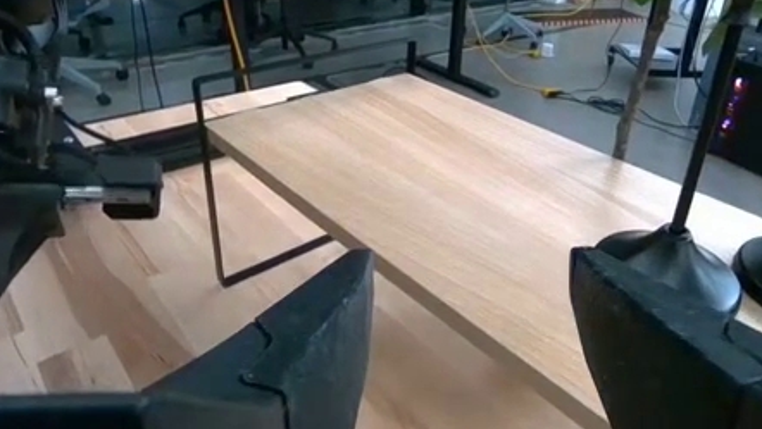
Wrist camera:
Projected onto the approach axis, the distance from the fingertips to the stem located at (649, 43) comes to 25.9 centimetres.
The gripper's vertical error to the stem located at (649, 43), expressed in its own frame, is 0.9 centimetres up.
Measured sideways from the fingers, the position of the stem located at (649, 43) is 12.6 centimetres right.
